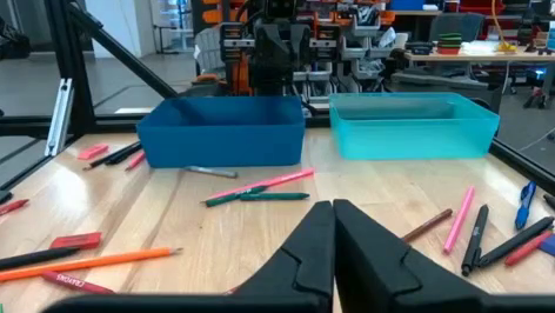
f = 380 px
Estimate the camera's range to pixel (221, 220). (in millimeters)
445 mm.
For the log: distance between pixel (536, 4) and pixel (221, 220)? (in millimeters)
4982 mm.
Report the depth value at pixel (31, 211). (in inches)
18.7 in.
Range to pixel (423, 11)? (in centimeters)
428.3 cm.
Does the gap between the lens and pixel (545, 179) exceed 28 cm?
Yes.
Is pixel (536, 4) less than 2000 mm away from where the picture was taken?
No.
